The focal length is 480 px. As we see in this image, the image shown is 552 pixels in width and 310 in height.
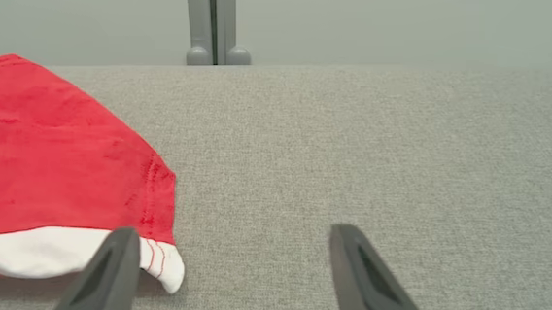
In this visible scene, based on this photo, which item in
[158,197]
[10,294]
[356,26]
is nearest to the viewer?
[10,294]

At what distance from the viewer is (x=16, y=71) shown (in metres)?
0.300

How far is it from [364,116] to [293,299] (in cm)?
19.0

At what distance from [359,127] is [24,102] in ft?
0.762

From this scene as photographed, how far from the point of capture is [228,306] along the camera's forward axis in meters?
0.227

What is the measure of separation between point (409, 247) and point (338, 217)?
42mm

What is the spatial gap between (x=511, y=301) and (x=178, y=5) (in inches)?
26.94

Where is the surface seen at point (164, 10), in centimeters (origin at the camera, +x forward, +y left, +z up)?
(79.3, 18.2, 23.5)

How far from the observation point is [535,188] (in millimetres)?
322

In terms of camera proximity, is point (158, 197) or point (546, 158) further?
point (546, 158)

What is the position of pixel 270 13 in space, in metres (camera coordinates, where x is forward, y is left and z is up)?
(0.803, 0.010, 0.227)

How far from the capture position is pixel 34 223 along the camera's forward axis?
0.225 m

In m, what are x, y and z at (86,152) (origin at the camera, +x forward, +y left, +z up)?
(0.269, 0.109, 0.002)

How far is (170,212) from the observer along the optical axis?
10.77 inches

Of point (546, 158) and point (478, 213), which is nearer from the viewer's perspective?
point (478, 213)

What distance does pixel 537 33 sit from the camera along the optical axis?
833mm

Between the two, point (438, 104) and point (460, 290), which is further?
point (438, 104)

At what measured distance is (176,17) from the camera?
31.45 inches

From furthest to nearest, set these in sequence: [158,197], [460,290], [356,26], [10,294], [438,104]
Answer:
[356,26] > [438,104] > [158,197] > [460,290] > [10,294]

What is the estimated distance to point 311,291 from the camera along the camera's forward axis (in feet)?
0.785

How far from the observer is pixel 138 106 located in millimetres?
380

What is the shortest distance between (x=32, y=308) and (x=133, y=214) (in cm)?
6.9

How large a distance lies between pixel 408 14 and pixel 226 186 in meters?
0.613
